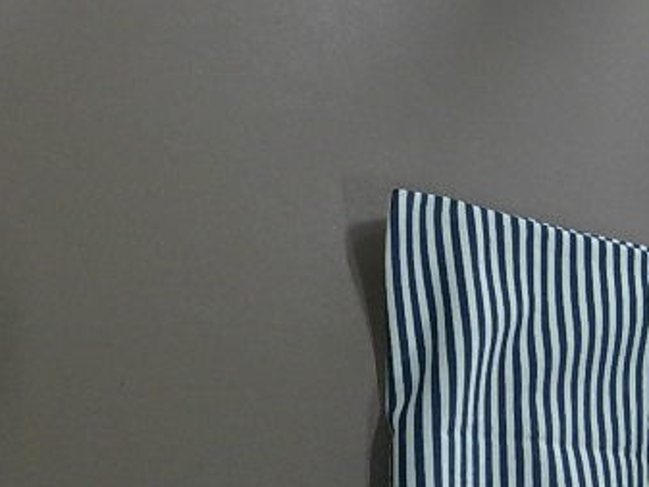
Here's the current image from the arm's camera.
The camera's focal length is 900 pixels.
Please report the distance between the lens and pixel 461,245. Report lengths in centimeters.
34.6cm
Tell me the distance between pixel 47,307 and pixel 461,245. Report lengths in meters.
0.154m
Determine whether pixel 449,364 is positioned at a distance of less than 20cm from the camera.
no
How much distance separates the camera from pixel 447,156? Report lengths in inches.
14.4in
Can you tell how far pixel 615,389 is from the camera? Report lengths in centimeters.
35.4cm
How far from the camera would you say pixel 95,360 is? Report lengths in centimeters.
28.8cm
